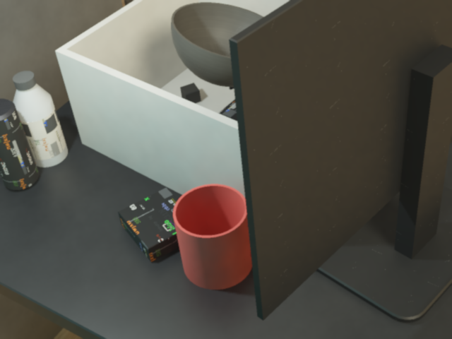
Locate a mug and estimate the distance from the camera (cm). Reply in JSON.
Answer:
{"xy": [217, 251], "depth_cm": 84.9}

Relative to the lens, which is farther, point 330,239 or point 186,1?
point 186,1

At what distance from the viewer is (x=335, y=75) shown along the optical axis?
624 millimetres

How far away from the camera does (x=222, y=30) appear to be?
1082 mm

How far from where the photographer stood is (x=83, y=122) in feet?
3.575

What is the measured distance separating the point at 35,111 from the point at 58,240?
0.190 metres

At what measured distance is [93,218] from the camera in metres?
1.007

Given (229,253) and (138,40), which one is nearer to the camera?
(229,253)

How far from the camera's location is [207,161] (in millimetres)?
935

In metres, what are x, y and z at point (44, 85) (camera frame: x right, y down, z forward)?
(-0.359, -0.166, 1.442)

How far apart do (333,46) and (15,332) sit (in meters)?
1.230

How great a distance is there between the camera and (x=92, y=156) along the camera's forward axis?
110.7 cm

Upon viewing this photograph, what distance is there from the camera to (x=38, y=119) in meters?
1.040

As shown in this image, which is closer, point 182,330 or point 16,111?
point 182,330

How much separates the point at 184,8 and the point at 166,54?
0.171 m

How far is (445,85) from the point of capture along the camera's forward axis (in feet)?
2.429

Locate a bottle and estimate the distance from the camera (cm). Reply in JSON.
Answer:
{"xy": [39, 121], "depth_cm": 104.3}

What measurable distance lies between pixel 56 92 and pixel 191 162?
2.007 feet

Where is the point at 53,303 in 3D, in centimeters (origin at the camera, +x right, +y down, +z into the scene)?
(-21.4, 16.6, 90.3)
